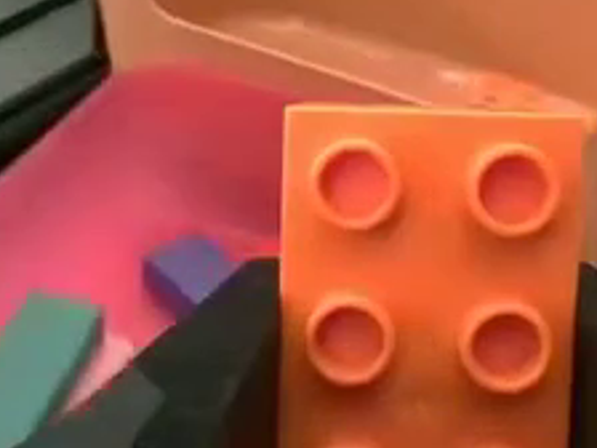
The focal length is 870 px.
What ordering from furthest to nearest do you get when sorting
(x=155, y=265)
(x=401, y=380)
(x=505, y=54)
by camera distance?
(x=505, y=54), (x=155, y=265), (x=401, y=380)

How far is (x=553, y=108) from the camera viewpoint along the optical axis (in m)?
0.43

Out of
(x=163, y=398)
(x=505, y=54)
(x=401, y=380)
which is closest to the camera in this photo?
(x=163, y=398)

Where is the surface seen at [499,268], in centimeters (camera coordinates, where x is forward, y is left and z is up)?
(9.0, -2.1, -0.4)

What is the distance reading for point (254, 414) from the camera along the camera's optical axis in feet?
0.26

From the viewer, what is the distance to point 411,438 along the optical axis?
0.09 meters

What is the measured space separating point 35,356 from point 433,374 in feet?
0.55

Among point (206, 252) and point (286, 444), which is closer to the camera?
point (286, 444)

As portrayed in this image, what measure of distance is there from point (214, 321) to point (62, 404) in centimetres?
16.1

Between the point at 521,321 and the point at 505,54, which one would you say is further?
the point at 505,54

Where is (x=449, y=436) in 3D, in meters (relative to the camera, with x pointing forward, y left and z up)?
(0.092, -0.016, -0.022)

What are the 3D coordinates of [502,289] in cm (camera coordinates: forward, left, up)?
(9.0, -2.1, -0.7)

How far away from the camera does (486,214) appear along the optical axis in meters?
0.09

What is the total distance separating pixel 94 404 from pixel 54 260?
0.735 ft

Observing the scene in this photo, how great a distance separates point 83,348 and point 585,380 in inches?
7.12

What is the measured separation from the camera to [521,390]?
8.8cm

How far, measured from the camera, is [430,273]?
0.296ft

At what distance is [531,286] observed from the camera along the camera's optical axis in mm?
90

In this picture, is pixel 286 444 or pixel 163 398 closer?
pixel 163 398

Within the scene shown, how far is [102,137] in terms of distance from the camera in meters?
0.30

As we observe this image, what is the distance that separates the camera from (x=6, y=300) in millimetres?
265

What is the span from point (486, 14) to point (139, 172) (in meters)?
0.21
